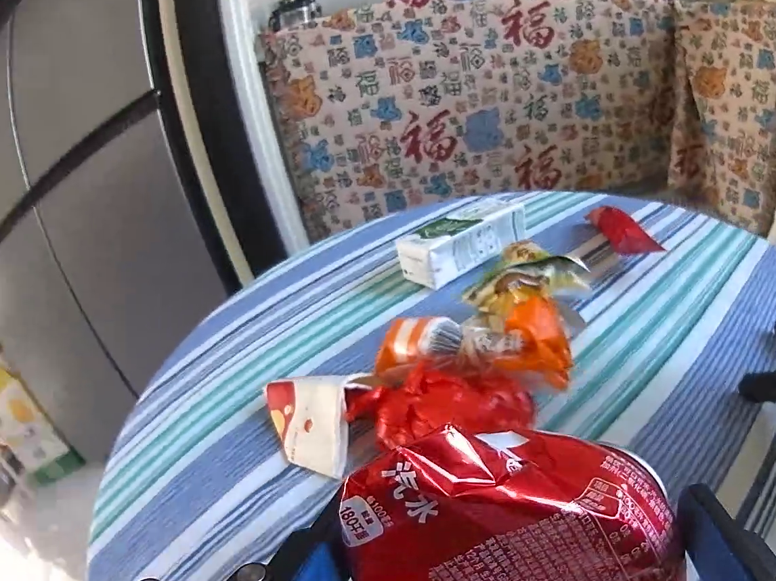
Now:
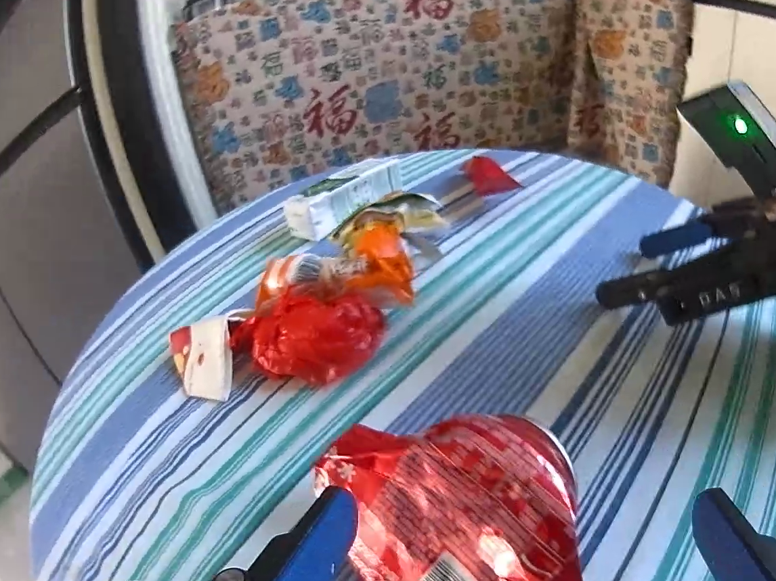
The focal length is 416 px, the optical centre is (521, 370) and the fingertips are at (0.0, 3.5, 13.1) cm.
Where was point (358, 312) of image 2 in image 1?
[512, 402]
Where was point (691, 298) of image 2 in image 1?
out of view
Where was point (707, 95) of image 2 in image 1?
out of view
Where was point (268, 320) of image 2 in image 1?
[398, 395]
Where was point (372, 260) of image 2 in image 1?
[529, 340]
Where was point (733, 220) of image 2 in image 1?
out of view
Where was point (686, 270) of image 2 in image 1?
out of view
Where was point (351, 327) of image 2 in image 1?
[504, 418]
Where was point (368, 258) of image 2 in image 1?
[524, 338]
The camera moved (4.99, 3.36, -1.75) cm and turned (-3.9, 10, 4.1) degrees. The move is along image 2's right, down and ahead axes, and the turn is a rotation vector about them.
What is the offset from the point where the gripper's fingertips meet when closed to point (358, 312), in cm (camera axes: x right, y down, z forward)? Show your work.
Match in image 1: (512, 402)
Lens distortion: too large to triangulate
Depth ≈ 21.1 cm
Right of the camera ≈ -8.8 cm
Down from the camera ≈ -3.1 cm
From the fingertips = (right, down, depth) − fingertips = (-8.8, -3.1, 21.1) − (0.0, 3.5, 13.1) = (-8.8, -6.6, 8.0) cm
Would closing now pinch that exact spot? no
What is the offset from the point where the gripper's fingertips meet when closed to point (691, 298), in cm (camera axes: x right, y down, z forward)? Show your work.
Match in image 1: out of view, so can't triangulate
Depth ≈ 18.8 cm
Right of the camera ≈ 8.2 cm
Down from the camera ≈ -3.5 cm
From the fingertips = (right, down, depth) − fingertips = (8.2, -3.5, 18.8) − (0.0, 3.5, 13.1) = (8.2, -7.0, 5.7) cm
Would closing now pinch that exact spot? no
